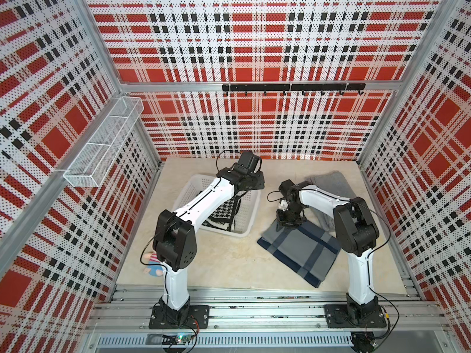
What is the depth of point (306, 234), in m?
0.93
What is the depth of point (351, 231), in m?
0.55
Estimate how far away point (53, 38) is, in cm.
62.6
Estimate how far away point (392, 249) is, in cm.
93.0
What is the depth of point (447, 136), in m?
0.73
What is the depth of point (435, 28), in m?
0.75
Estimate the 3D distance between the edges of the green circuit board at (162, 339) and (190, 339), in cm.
11.7
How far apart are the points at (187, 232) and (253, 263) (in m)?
0.48
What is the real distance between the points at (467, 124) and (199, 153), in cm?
114.3
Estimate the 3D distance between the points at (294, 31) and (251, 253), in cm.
86.2
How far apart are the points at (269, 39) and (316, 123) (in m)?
0.47
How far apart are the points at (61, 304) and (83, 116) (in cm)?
59.5
